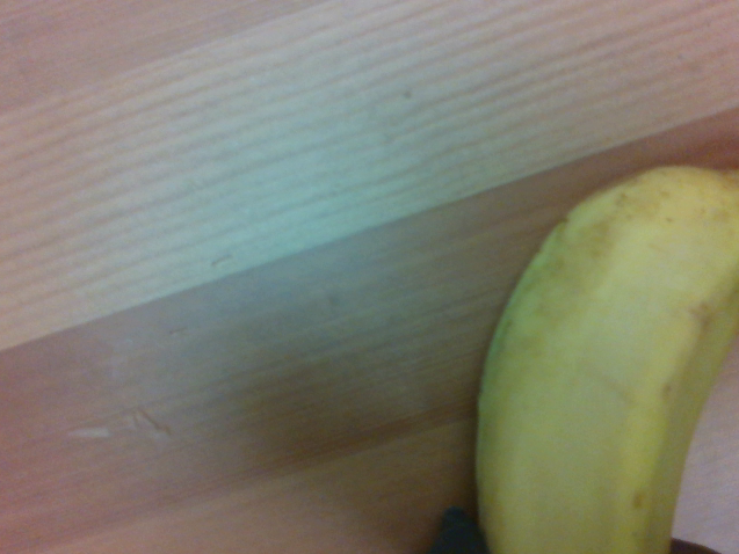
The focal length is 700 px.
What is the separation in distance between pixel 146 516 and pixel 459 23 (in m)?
0.102

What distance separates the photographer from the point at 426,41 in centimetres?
11.4

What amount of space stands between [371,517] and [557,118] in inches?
3.07

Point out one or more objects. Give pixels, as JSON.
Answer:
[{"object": "banana", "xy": [602, 370]}]

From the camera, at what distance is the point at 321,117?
0.116 m

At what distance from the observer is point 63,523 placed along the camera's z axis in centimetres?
12.8

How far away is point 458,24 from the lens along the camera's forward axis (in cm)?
11.4

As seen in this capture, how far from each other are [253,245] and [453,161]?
37 millimetres

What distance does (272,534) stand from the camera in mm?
129

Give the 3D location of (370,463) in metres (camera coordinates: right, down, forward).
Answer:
(0.000, 0.034, 0.128)

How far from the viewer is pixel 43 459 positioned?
0.127 m

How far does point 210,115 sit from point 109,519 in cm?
7.5

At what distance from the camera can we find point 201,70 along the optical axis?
0.115 m

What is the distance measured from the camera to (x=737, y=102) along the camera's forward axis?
0.390ft

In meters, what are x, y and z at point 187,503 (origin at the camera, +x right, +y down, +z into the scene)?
(-0.033, 0.041, 0.128)
